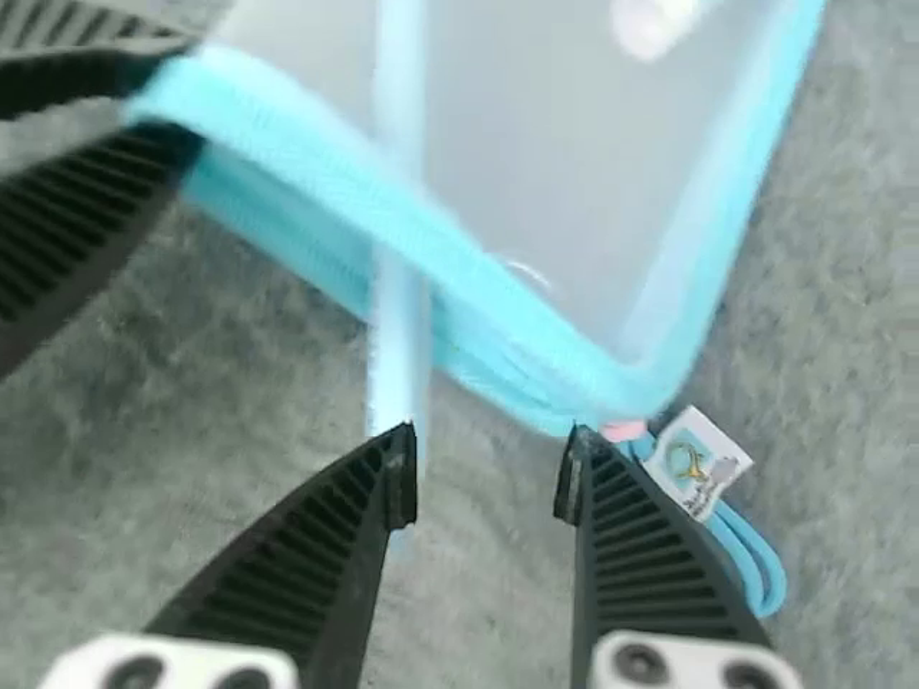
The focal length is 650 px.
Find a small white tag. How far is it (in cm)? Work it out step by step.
Pixel: (694, 462)
Endpoints: (662, 434), (723, 488)
Size in the image = sqrt((723 - 662)^2 + (488 - 434)^2) = 81 px
Actual size: about 3.0 cm
Distance from the camera = focal length * actual size / size in the image = 650 * 3.0 / 81 = 24.1 cm
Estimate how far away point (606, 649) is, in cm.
7.5
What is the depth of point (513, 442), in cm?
21.6
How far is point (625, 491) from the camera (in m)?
0.11
